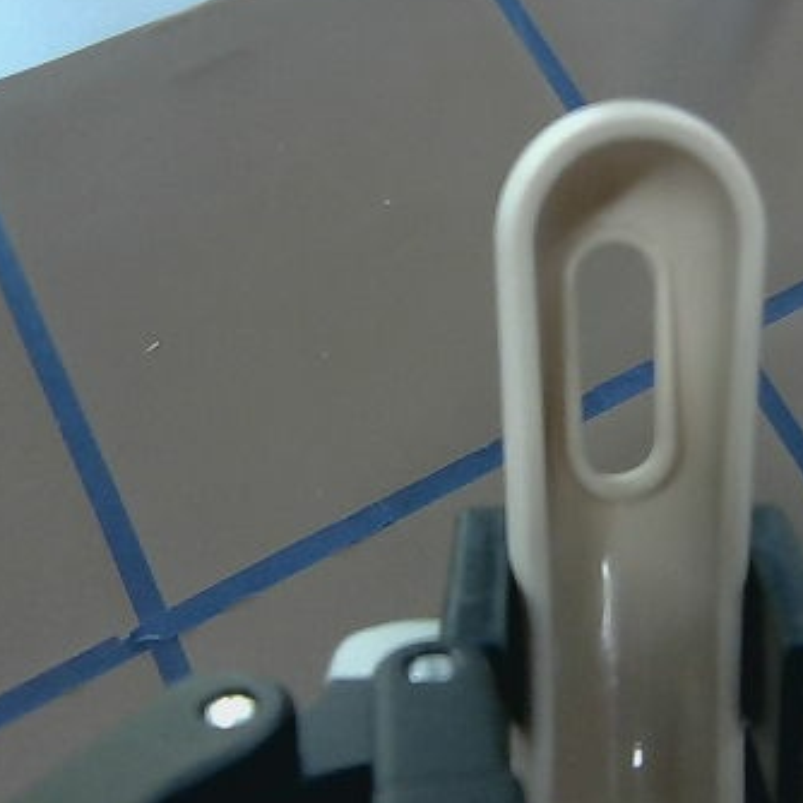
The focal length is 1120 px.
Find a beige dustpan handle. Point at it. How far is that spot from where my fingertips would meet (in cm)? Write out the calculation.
Where the fingertips would meet: at (623, 560), depth ≈ 15.9 cm
Beige dustpan handle: at (628, 561), depth ≈ 15.3 cm
Forward = object depth − fingertip depth = 15.3 − 15.9 = -0.6 cm
Right of the fingertips ≈ 0.0 cm
Down from the fingertips ≈ -0.1 cm
Distance = √(forward² + right² + down²) = √((-0.6)² + 0.0² + (-0.1)²) = 0.6 cm
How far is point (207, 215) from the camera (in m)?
0.451
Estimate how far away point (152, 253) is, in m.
0.443
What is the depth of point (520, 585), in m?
0.136
